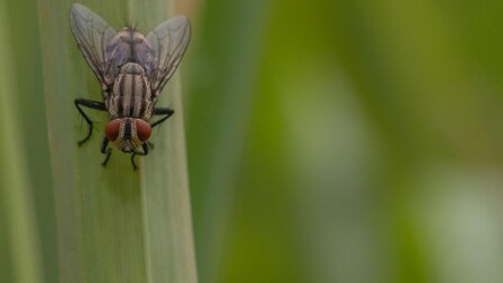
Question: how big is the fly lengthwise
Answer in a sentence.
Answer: I'd put the fly at 0.4 inches.

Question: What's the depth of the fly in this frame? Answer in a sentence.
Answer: Its depth is about 4.2 inches.

